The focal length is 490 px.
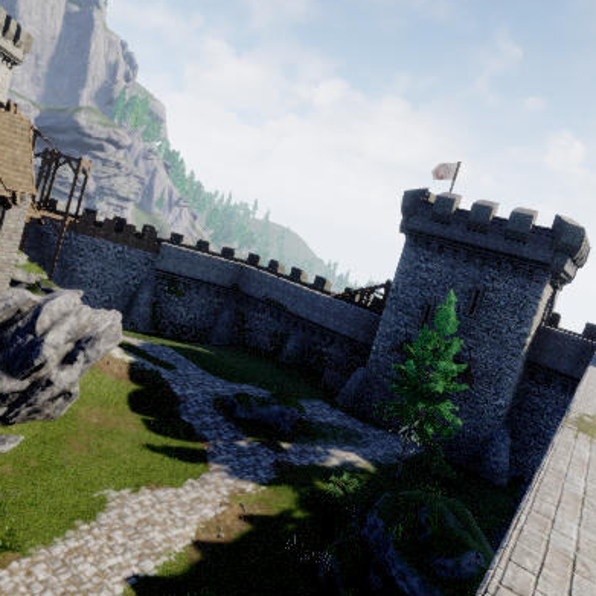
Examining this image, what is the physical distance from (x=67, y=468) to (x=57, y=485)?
1.08m

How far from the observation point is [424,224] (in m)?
35.2

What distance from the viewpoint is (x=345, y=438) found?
3189cm

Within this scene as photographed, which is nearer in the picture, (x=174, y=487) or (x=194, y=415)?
(x=174, y=487)

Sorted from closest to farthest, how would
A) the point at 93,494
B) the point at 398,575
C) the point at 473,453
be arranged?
the point at 398,575
the point at 93,494
the point at 473,453

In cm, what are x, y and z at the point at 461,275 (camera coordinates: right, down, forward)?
(1133, -169, 3423)

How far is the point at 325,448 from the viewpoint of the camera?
29174 millimetres

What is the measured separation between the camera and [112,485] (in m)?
19.8

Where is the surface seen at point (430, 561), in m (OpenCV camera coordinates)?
(4.34, 8.59, 16.92)

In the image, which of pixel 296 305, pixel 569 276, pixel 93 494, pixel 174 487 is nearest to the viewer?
pixel 93 494

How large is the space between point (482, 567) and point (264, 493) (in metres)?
9.38

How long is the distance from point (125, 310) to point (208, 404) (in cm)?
2221

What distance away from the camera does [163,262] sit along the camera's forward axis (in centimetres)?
4713

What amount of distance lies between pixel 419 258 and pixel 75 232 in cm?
3173

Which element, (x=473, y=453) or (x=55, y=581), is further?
(x=473, y=453)

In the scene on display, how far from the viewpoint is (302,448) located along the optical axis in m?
28.2

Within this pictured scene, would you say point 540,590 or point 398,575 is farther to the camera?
point 398,575

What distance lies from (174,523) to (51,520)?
4.34 metres

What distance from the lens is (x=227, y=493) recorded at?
22.0 m

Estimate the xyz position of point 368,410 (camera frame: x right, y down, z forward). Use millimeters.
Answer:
(5180, 8243, 37174)

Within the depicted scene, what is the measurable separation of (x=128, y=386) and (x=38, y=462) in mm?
8138

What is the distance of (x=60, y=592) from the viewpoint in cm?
1457

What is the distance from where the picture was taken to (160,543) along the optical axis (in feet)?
58.1
